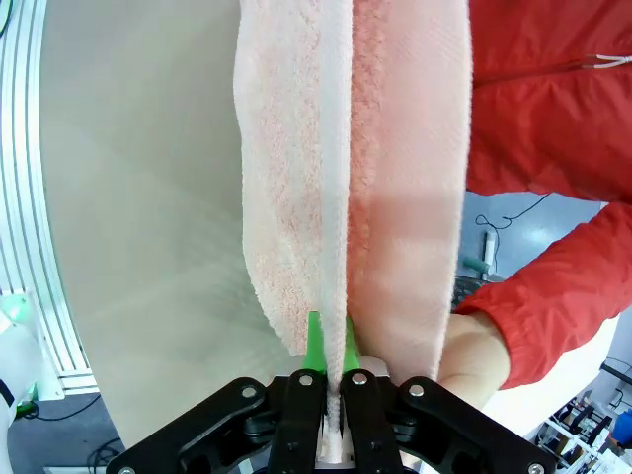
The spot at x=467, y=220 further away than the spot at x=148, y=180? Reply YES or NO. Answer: YES
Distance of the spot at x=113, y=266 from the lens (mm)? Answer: 445 mm
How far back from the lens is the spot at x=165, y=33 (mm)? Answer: 395 mm
